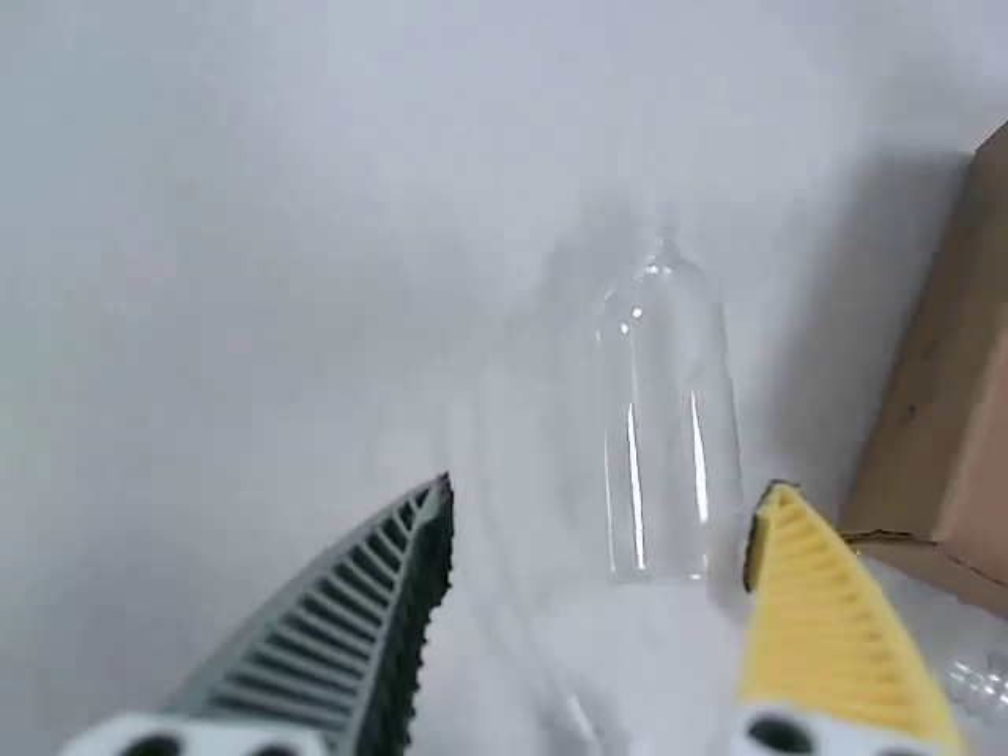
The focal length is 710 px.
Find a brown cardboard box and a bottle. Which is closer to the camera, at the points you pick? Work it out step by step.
Brown cardboard box: pixel (925, 511), depth ~ 17.7 cm
Bottle: pixel (667, 402), depth ~ 23.0 cm
Compare the depths: 17.7 < 23.0
Closer to the camera: brown cardboard box
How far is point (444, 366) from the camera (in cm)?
23.2
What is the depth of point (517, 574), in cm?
21.8
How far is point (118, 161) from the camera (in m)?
0.25
